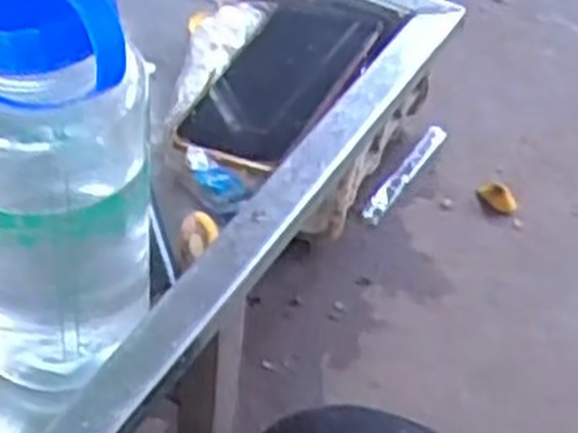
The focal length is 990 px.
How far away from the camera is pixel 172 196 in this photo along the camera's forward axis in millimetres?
607

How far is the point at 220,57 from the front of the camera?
0.655m

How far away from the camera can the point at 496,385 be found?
1.020m

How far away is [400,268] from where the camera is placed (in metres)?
1.111

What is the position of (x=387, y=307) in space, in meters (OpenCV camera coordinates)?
(0.105, 0.098, 1.070)

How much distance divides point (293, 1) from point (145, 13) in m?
0.134

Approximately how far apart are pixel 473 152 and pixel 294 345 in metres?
0.383

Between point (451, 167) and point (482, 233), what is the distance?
0.339 feet

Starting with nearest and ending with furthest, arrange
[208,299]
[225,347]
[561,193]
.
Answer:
[208,299]
[225,347]
[561,193]

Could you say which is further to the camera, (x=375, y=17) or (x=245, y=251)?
(x=375, y=17)

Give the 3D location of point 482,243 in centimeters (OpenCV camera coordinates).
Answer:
(22.1, 3.1, 115.1)

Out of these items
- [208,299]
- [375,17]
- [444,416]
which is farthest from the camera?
[444,416]

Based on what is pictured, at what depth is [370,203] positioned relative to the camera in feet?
3.837

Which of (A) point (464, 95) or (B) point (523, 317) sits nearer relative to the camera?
(B) point (523, 317)

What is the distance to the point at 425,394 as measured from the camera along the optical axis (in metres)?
1.008

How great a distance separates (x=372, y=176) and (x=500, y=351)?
26.6 cm

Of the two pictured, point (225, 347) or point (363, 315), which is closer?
point (225, 347)

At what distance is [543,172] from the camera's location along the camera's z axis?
122.2 centimetres

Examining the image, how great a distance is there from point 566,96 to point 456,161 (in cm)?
20.5

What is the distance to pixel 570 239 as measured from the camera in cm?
115.7

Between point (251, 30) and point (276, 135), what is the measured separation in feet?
0.341

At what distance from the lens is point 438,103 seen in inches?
49.98

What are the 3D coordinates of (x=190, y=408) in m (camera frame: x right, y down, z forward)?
(-0.090, 0.176, 0.901)
